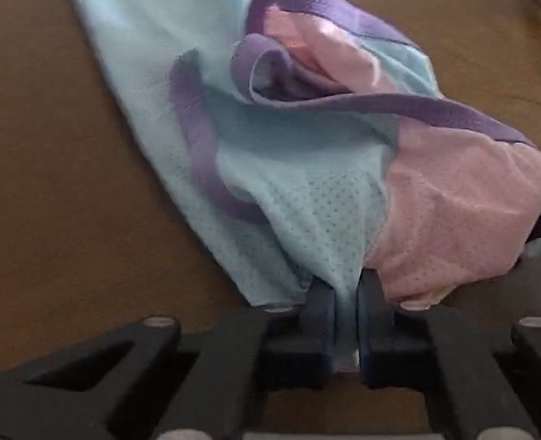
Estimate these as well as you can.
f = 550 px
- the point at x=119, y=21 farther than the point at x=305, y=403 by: 8.9 cm
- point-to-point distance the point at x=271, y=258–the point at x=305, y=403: 4.6 cm
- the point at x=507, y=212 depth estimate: 16.3 cm
